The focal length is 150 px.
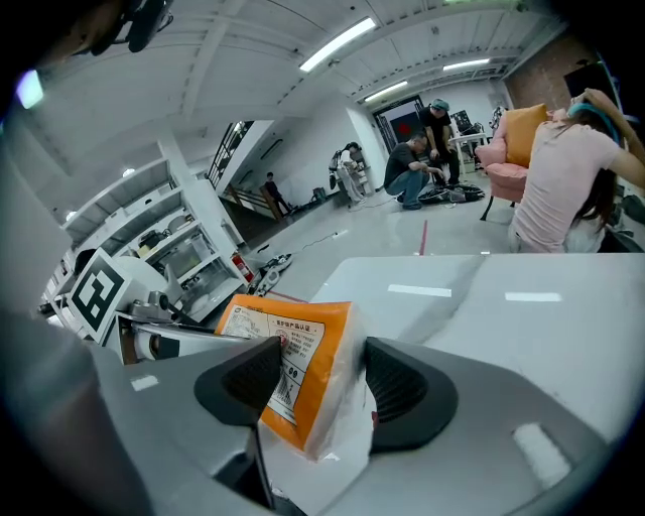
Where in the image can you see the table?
(534, 333)

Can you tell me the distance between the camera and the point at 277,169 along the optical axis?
15.458 feet

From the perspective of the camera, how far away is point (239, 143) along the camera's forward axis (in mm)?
3851

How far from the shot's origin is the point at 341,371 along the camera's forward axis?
7.4cm

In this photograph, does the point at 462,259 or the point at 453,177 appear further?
the point at 453,177

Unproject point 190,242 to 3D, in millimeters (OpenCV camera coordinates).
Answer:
(-1395, -220, 1323)

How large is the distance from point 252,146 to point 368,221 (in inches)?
154.34

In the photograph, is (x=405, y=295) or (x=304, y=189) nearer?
(x=405, y=295)

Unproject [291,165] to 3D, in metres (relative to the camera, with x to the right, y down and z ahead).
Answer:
(-0.981, -3.147, 4.397)

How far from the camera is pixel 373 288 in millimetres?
327

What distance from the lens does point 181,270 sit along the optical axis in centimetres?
122.5

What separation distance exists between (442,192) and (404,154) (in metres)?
0.629

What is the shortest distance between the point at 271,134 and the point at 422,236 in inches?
203.96

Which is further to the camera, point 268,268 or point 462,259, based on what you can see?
point 268,268

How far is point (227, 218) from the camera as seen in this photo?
3492mm

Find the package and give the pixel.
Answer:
(302, 363)

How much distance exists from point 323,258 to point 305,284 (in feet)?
1.320

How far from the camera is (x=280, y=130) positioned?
11.898ft

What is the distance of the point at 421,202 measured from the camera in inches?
65.98
